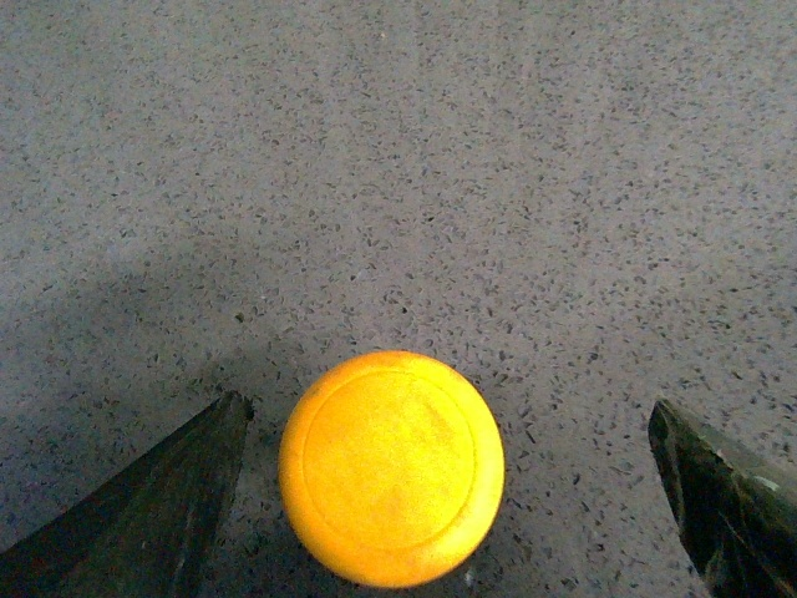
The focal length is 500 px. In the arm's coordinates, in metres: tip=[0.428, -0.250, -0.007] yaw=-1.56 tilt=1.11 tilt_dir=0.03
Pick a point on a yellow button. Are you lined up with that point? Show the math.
Yellow button: pixel (392, 469)
Where the gripper would land if lowered vertically: (441, 411)
Error right in the image ≈ -0.009 m
Error up in the image ≈ -0.017 m
Image right, in the arm's axes = (cos(yaw), sin(yaw)) = (cos(-1.56), sin(-1.56)) = (0.011, -1.000)
Image up, in the arm's axes = (-sin(yaw), cos(yaw)) = (1.000, 0.011)
Move = error right × image right + error up × image up = -0.009 × (0.011, -1.000) + (-0.017) × (1.000, 0.011) = (-0.017, 0.009) m
New position = tip + move = (0.428, -0.250) + (-0.017, 0.009) = (0.411, -0.241) m
Distance to move = √((-0.017)² + 0.009²) = 0.019 m
Lined up (within 0.02 m)? 0.019 < 0.02, so yes
